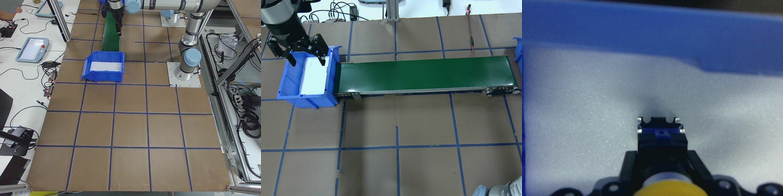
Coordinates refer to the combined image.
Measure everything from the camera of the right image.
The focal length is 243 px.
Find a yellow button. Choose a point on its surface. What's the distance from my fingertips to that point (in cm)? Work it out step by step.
Where the fingertips would meet: pixel (660, 164), depth ≈ 16.0 cm
Yellow button: pixel (670, 193), depth ≈ 10.4 cm
Ahead = object depth - fingertip depth = 10.4 - 16.0 = -5.6 cm
Right of the fingertips ≈ 0.0 cm
Down from the fingertips ≈ -0.8 cm
Straight-line distance = √(ahead² + right² + down²) = √((-5.6)² + 0.0² + (-0.8)²) = 5.7 cm
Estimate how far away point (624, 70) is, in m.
0.171
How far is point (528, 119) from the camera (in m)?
0.173
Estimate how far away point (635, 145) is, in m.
0.179
